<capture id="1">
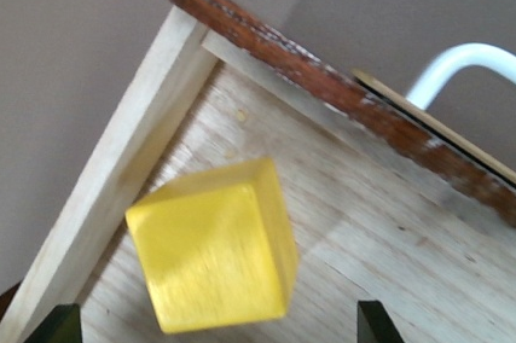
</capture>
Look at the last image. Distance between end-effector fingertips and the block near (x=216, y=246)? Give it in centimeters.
My estimate: 2.4 centimetres.
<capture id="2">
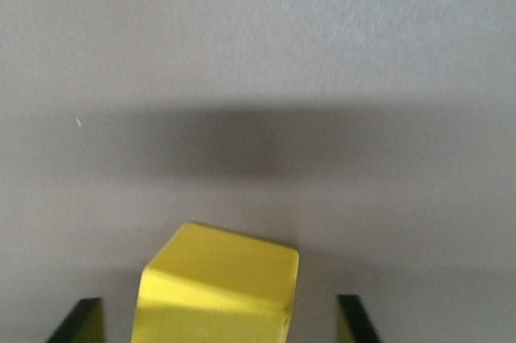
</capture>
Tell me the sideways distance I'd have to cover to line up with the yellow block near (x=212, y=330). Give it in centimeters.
Probably 0.2 centimetres to the left.
